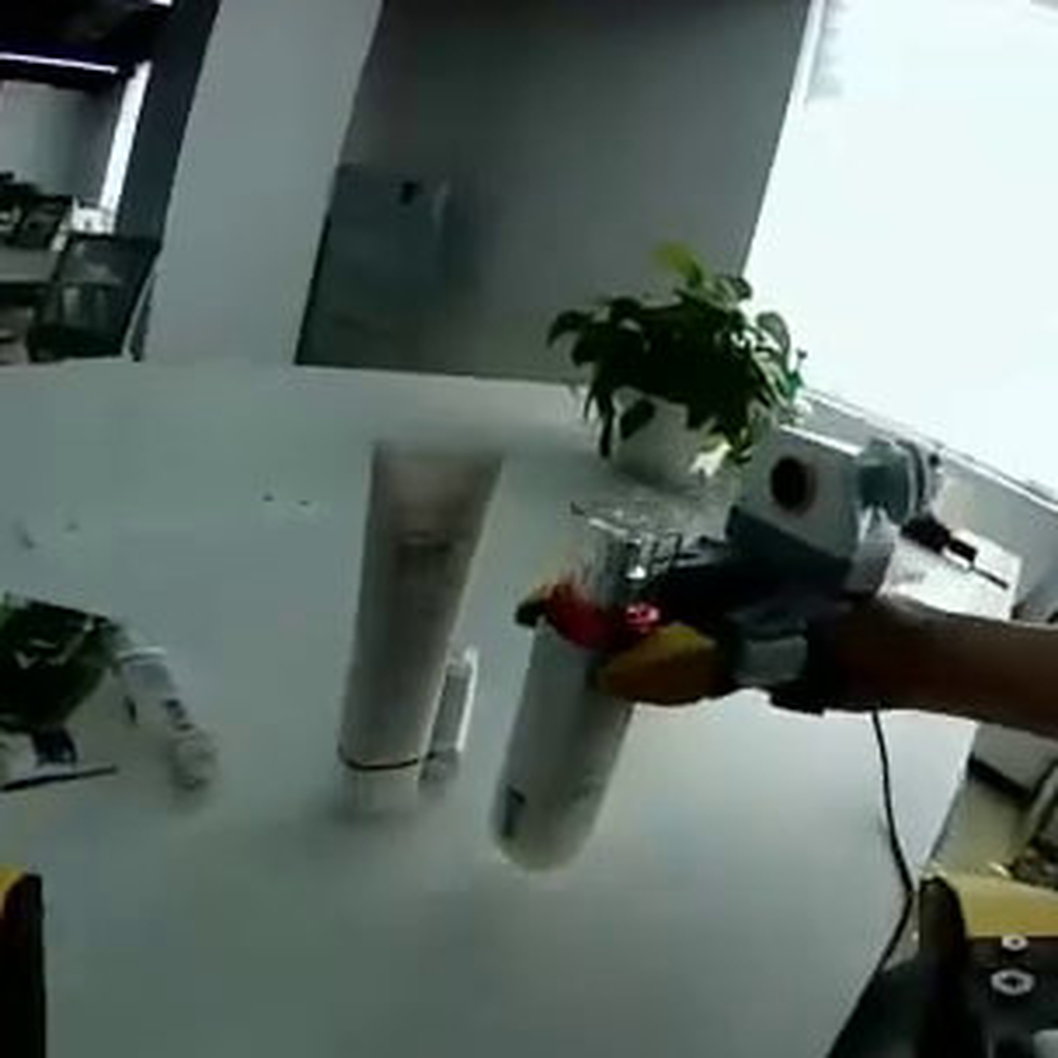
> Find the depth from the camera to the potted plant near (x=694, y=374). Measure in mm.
1019 mm
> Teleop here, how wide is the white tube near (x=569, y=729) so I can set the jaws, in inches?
1.7 in
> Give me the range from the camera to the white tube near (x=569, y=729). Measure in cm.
28.3 cm
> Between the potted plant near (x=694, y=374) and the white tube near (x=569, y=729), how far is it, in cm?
85.3 cm
